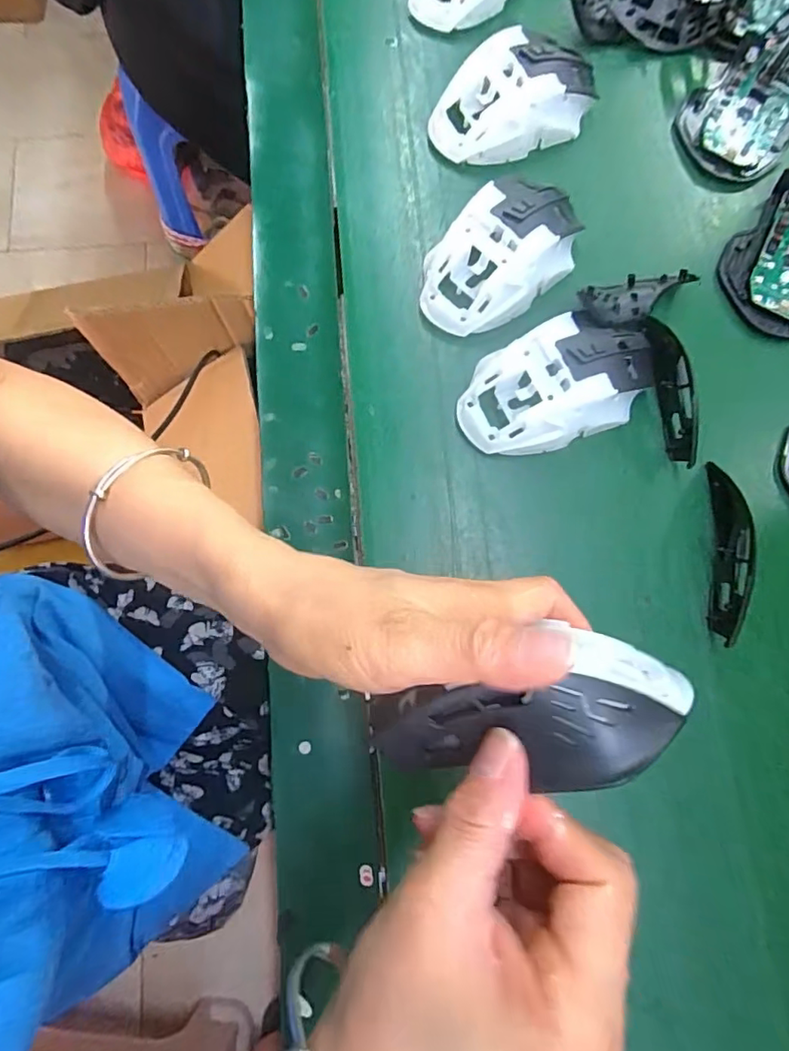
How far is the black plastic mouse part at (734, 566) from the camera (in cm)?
29.8
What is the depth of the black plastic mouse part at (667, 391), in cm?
31.7
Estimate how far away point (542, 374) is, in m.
0.293
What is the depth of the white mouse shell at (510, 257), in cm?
33.0
